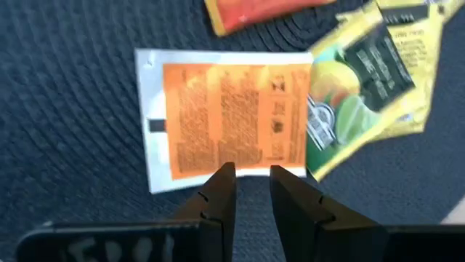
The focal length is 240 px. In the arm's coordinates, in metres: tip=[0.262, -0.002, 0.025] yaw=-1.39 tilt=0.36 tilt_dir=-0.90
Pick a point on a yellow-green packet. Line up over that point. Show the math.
Yellow-green packet: at (370, 80)
Spot straight below the gripper: (247, 166)
Error right in the image ≈ 0.068 m
Error up in the image ≈ 0.043 m
Image right, in the arm's axes = (cos(yaw), sin(yaw)) = (cos(-1.39), sin(-1.39)) = (0.180, -0.984)
Image up, in the arm's axes = (-sin(yaw), cos(yaw)) = (0.984, 0.180)
Move = error right * image right + error up * image up = 0.068 * (0.180, -0.984) + 0.043 * (0.984, 0.180) = (0.055, -0.059) m
New position = tip + move = (0.262, -0.002) + (0.055, -0.059) = (0.317, -0.061) m
Distance to move = sqrt(0.055^2 + (-0.059)^2) = 0.081 m
Lined up already (within 0.02 m)? 0.081 >= 0.02, so no
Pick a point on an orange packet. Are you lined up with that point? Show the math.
Orange packet: at (229, 120)
Spot straight below the gripper: (247, 166)
Error right in the image ≈ -0.010 m
Error up in the image ≈ 0.024 m
Image right, in the arm's axes = (cos(yaw), sin(yaw)) = (cos(-1.39), sin(-1.39)) = (0.180, -0.984)
Image up, in the arm's axes = (-sin(yaw), cos(yaw)) = (0.984, 0.180)
Move = error right * image right + error up * image up = -0.010 * (0.180, -0.984) + 0.024 * (0.984, 0.180) = (0.022, 0.014) m
New position = tip + move = (0.262, -0.002) + (0.022, 0.014) = (0.284, 0.012) m
Distance to move = sqrt(0.022^2 + 0.014^2) = 0.026 m
Lined up (within 0.02 m)? 0.026 >= 0.02, so no
